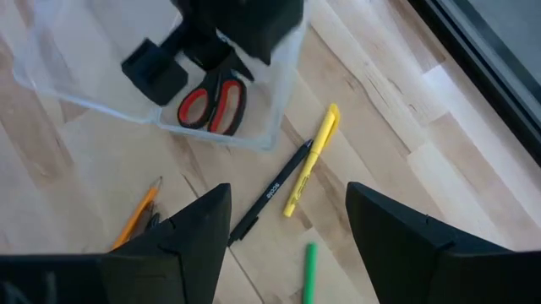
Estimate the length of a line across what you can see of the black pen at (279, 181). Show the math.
Physical span ≈ 14.6 cm
Edges: (229, 246), (312, 139)
Span in the image = √((312 - 229)² + (246 - 139)²) = 135 px
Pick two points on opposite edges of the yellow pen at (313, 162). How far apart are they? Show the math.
Physical span ≈ 13.5 cm
Edges: (290, 216), (337, 107)
Span in the image = √((337 - 290)² + (216 - 107)²) = 119 px
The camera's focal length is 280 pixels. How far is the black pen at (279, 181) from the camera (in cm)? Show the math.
Distance = focal length · physical span / span in the image = 280 · 14.6 / 135 = 30.3 cm
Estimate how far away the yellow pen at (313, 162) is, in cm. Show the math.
Distance = focal length · physical span / span in the image = 280 · 13.5 / 119 = 31.8 cm
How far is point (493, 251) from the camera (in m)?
0.058
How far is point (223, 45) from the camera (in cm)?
21.6
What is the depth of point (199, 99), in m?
0.312
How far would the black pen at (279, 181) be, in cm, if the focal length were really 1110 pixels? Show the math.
Distance = focal length · physical span / span in the image = 1110 · 14.6 / 135 = 120.0 cm
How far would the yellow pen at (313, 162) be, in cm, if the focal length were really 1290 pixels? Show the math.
Distance = focal length · physical span / span in the image = 1290 · 13.5 / 119 = 146.3 cm
